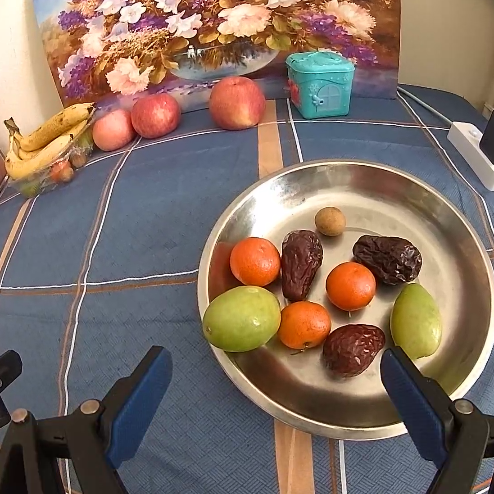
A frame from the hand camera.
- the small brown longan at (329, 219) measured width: 3 centimeters
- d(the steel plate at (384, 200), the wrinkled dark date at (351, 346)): 15 centimeters
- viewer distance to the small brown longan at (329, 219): 23 centimeters
